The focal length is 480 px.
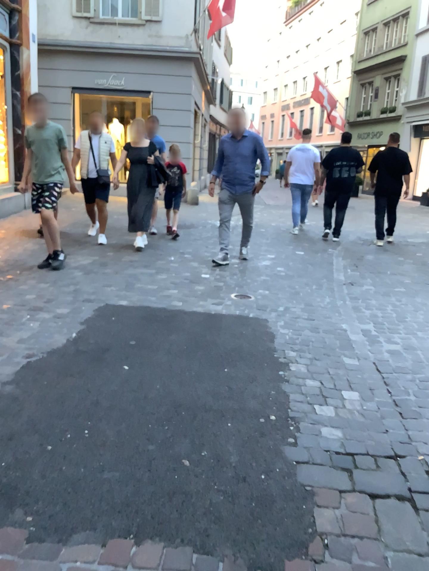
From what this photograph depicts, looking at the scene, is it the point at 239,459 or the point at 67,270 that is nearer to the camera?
the point at 239,459

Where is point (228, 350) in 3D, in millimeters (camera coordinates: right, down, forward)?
(90, 448, 3021)

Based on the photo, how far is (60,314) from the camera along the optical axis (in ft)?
11.4

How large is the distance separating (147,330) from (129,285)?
1141mm

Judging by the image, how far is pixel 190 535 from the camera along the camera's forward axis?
1.54 m

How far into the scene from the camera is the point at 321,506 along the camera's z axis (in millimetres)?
1695

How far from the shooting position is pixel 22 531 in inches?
58.7

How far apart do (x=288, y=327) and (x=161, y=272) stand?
178 centimetres

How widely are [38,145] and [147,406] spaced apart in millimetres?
3435

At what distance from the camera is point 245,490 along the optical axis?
1.75 meters

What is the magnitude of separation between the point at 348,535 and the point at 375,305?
9.50 feet

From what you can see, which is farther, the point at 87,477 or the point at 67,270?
the point at 67,270

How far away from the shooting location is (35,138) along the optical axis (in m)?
4.74

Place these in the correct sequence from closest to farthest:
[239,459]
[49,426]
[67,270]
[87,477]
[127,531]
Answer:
[127,531]
[87,477]
[239,459]
[49,426]
[67,270]

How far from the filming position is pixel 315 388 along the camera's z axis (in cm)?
261

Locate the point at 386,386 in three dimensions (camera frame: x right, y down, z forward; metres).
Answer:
(0.97, 0.60, 2.68)

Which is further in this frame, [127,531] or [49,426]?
[49,426]

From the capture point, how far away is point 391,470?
193cm

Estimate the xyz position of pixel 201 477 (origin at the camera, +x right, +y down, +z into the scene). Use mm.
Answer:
(-47, 742, 1794)

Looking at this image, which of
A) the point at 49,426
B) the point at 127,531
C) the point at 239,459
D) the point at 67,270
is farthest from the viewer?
the point at 67,270

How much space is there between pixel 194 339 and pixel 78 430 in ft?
4.07

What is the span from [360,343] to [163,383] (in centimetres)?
151

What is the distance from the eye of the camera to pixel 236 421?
2.20m
